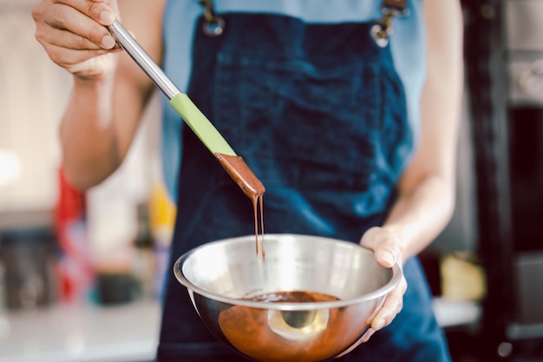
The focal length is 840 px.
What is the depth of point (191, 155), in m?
0.966
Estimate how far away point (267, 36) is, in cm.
95.6
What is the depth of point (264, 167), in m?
0.951
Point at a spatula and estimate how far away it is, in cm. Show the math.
Position in the image: (190, 115)
Edge pixels: (112, 24), (261, 194)
Span in the image = sqrt((261 - 112)^2 + (194 - 24)^2) = 226 px
Real span: about 20.6 cm
Depth = focal length * real span / span in the image = 840 * 20.6 / 226 = 76.6 cm
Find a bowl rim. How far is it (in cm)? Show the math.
Position in the image: (283, 305)
Edge pixels: (173, 273), (395, 286)
Span in the image = sqrt((395 - 173)^2 + (286 - 273)^2) = 222 px
Real span: about 18.0 cm
Depth = focal length * real span / span in the image = 840 * 18.0 / 222 = 68.1 cm
